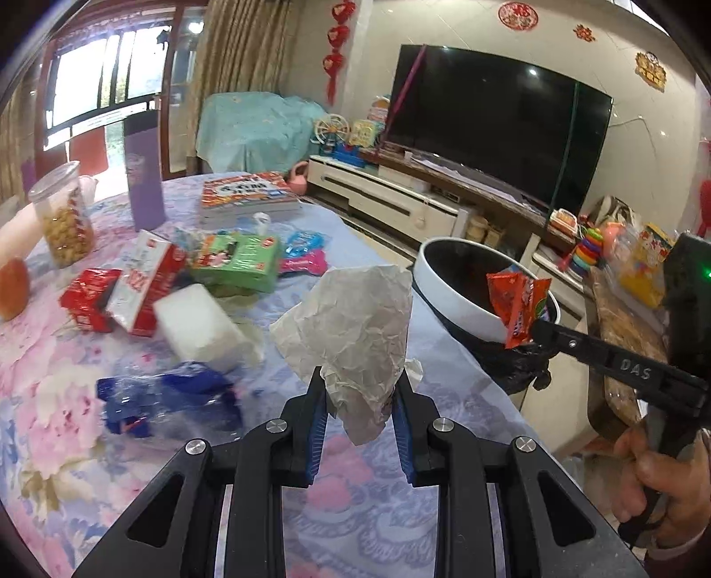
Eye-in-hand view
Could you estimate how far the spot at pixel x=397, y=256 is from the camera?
Approx. 1.470 metres
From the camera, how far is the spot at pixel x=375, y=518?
Approx. 0.161 metres
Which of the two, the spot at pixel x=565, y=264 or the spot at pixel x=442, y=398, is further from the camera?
The spot at pixel x=565, y=264
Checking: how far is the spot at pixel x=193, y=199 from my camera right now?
Approx. 0.481 metres
